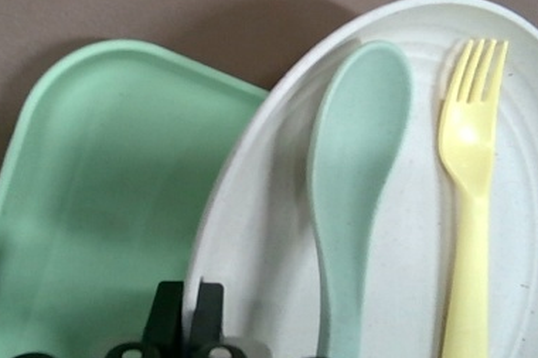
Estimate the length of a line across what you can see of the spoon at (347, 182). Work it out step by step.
Actual size ≈ 8.5 cm
Endpoints: (321, 317), (376, 41)
Size in pixels = √((376 - 321)² + (317 - 41)²) = 281 px
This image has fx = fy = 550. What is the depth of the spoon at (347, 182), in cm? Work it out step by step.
Distance = focal length × actual size / size in pixels = 550 × 8.5 / 281 = 16.6 cm
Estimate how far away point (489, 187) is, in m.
0.205
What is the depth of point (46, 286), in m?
0.174
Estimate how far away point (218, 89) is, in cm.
19.9
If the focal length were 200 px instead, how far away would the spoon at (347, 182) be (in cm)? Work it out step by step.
Distance = focal length × actual size / size in pixels = 200 × 8.5 / 281 = 6.0 cm
